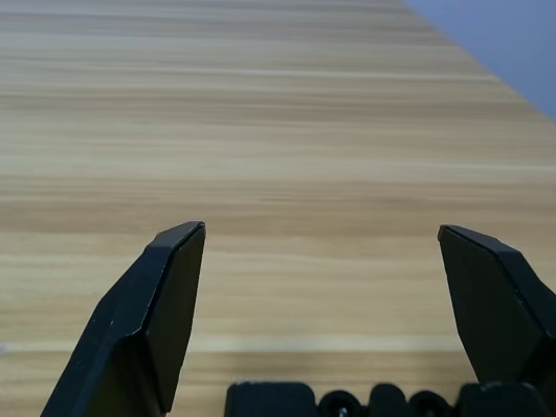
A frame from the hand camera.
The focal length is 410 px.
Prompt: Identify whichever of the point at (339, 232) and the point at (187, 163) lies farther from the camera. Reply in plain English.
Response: Between the point at (339, 232) and the point at (187, 163), the one lying at greater depth is the point at (187, 163).

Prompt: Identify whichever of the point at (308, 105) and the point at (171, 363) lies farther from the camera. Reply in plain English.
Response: Between the point at (308, 105) and the point at (171, 363), the one lying at greater depth is the point at (308, 105).

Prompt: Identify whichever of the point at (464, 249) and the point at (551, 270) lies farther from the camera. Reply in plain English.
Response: Between the point at (464, 249) and the point at (551, 270), the one lying at greater depth is the point at (551, 270).

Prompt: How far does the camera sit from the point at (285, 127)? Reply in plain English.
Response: The photo places the point at (285, 127) at a depth of 36.8 cm.

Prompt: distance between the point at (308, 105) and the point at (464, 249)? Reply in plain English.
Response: The vector from the point at (308, 105) to the point at (464, 249) has a length of 30.2 cm.

